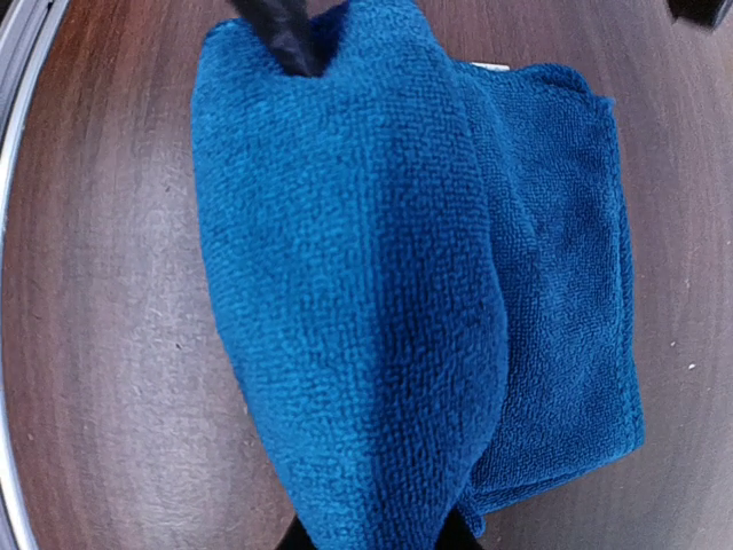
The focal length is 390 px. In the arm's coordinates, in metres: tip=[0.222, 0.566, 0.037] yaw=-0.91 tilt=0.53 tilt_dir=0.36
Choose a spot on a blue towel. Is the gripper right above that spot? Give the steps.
Blue towel: pixel (416, 243)
Going straight down, the gripper lands at: (367, 454)
Offset right in the picture: about -0.002 m
Offset up in the picture: about 0.054 m
Picture right, in the arm's axes = (cos(yaw), sin(yaw)) = (cos(-0.91), sin(-0.91)) = (0.614, -0.790)
Picture up, in the arm's axes = (-sin(yaw), cos(yaw)) = (0.790, 0.614)
Move = offset right * picture right + offset up * picture up = -0.002 * (0.614, -0.790) + 0.054 * (0.790, 0.614) = (0.041, 0.035) m
New position = tip + move = (0.222, 0.566) + (0.041, 0.035) = (0.263, 0.601) m
Length of the move = sqrt(0.041^2 + 0.035^2) = 0.054 m
Lined up (within 0.02 m)? 0.054 >= 0.02, so no
